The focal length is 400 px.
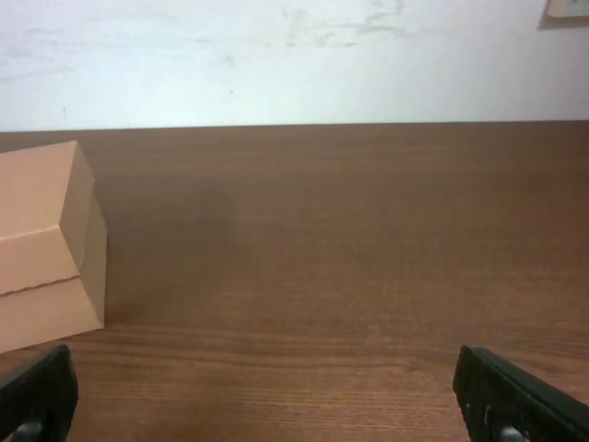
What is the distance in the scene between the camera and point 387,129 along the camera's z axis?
0.597 m

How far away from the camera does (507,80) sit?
0.581 metres

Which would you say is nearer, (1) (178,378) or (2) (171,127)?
(1) (178,378)

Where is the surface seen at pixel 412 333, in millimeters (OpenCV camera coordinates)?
(87, 83, 301)

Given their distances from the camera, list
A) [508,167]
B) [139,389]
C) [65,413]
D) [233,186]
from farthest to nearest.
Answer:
[508,167] → [233,186] → [139,389] → [65,413]

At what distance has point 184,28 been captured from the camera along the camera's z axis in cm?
53.2

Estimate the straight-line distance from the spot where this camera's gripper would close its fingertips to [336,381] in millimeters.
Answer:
191

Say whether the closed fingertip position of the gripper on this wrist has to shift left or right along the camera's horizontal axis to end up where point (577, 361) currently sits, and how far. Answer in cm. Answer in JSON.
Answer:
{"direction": "right", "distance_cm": 19.9}

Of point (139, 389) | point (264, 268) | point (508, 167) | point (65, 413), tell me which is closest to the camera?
point (65, 413)

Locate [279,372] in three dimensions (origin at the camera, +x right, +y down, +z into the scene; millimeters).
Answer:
(-11, 104, 272)

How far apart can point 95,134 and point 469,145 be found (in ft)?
1.801

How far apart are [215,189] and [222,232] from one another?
0.085m

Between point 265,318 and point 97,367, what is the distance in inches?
4.95

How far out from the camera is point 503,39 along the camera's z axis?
0.550 metres

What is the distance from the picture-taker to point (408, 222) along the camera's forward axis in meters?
0.412

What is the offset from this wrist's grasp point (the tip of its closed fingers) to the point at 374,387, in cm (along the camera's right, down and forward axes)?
(5.9, 7.5, 17.0)

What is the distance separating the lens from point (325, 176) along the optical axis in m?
0.487

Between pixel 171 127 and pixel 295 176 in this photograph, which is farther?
pixel 171 127

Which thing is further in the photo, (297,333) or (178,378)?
(297,333)

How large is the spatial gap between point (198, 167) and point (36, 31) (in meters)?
0.307

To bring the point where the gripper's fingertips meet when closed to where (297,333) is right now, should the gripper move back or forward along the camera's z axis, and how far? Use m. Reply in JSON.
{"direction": "forward", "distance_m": 0.204}

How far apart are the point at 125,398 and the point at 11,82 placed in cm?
54.9

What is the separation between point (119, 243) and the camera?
0.384 m

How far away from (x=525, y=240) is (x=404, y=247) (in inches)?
4.57

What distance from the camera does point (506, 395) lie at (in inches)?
3.09

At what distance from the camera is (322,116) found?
609mm

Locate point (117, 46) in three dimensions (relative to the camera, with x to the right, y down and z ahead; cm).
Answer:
(-25.0, -24.7, 54.2)
